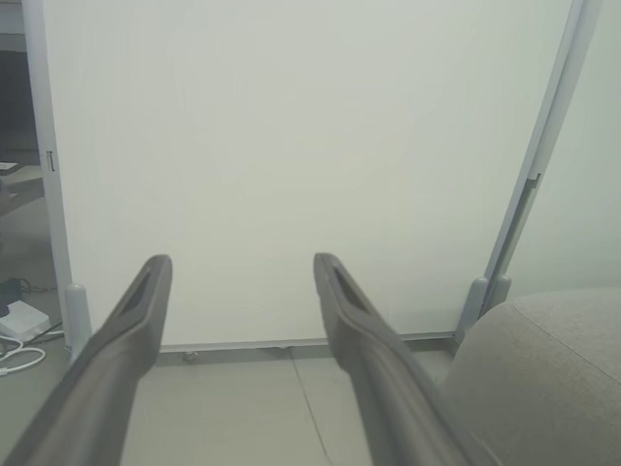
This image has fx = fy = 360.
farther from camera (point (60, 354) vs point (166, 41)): point (60, 354)
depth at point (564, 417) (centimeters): 51
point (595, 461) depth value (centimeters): 46
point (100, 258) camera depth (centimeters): 64
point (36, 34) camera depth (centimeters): 48
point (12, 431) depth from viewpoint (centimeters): 57
